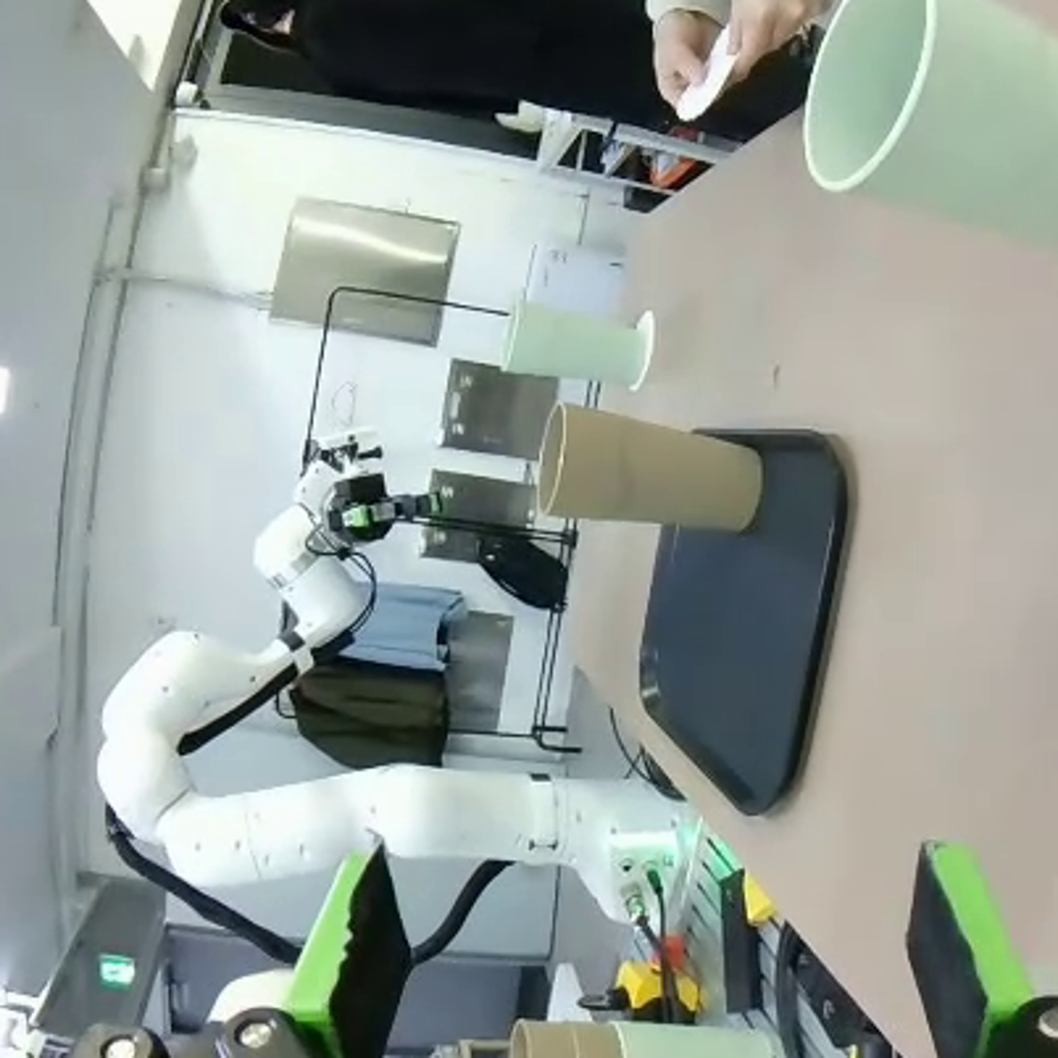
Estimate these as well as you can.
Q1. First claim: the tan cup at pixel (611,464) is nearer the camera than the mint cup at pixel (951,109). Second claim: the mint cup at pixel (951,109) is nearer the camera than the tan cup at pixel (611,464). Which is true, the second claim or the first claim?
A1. The second claim

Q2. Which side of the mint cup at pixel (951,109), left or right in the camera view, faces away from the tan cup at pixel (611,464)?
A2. Right

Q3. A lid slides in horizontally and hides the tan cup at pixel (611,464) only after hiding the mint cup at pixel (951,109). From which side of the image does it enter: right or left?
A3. Right

